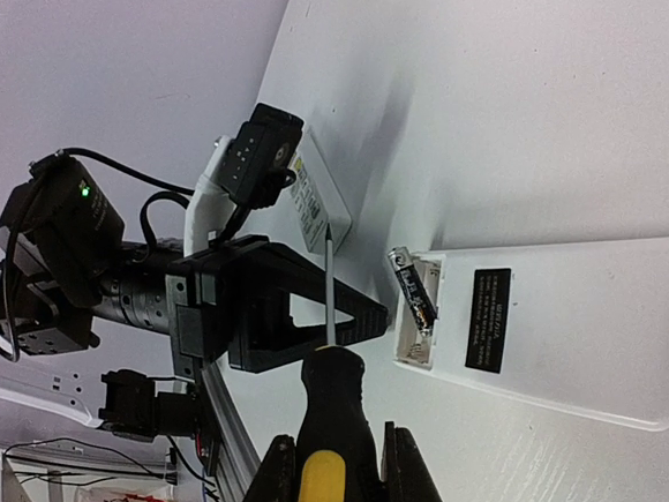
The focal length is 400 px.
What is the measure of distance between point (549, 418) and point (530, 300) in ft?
0.14

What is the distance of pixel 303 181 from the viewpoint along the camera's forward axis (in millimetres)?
305

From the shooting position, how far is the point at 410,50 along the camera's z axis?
0.24 m

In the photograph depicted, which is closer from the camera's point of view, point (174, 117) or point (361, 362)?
point (361, 362)

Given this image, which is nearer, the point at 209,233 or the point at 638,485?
the point at 638,485

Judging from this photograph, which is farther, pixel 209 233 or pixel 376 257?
pixel 376 257

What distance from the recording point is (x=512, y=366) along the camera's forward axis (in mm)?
118

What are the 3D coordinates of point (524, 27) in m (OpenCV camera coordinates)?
(0.090, -0.107, 0.154)

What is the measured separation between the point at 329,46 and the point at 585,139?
0.32 metres

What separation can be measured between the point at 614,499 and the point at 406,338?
11.5cm

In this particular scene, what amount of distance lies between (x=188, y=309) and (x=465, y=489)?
149 millimetres

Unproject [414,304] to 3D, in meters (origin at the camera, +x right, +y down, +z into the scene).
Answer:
(0.035, 0.023, 0.170)

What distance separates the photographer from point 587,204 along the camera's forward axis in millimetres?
120

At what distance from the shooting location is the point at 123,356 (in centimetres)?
62.5

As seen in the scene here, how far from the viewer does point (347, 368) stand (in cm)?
10.3

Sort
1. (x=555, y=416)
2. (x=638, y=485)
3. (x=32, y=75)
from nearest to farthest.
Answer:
(x=638, y=485) < (x=555, y=416) < (x=32, y=75)

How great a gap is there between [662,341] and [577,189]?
0.06m

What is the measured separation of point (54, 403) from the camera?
1.193 feet

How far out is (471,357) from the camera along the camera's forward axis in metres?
0.14

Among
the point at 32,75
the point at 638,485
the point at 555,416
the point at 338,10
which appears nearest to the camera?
the point at 638,485

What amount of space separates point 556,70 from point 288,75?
0.41 m

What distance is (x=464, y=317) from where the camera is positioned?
142 mm

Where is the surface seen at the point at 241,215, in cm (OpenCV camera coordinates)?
(-5.2, -2.0, 21.6)
